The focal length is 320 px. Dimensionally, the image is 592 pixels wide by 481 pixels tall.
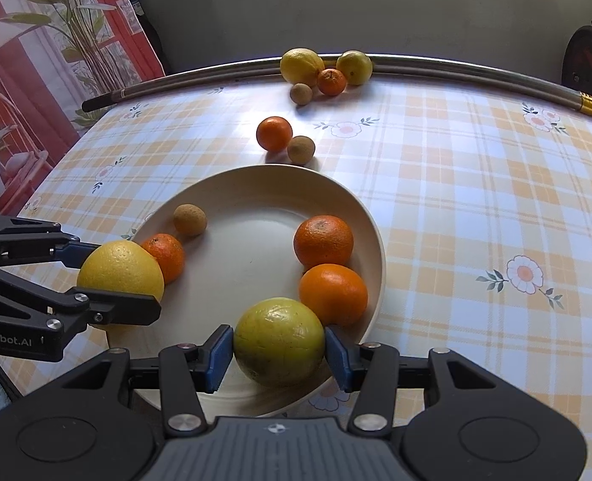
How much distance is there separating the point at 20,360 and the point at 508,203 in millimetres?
478

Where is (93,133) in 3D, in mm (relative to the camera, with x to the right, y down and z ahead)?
(-378, -209, 484)

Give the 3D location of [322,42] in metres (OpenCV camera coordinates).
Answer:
(0.132, -0.901, 1.239)

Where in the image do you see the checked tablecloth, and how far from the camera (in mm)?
[469,194], 228 mm

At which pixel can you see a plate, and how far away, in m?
[368,224], 0.198 m

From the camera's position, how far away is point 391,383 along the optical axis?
7.2cm

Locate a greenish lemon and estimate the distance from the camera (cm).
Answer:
(279, 341), 12.4 cm

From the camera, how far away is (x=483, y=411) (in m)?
0.052

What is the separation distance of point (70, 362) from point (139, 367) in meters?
0.198

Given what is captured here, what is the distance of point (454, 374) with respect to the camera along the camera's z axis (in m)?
0.077

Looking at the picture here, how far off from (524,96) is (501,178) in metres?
0.200

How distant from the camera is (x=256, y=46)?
1338mm

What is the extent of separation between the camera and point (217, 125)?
1.205ft

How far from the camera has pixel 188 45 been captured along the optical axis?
4.580ft

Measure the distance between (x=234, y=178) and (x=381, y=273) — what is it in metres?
0.148

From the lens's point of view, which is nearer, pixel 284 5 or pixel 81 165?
pixel 81 165

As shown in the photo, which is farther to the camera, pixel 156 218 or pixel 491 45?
pixel 491 45

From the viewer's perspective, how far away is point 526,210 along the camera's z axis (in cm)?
20.7

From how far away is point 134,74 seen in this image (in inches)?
33.02
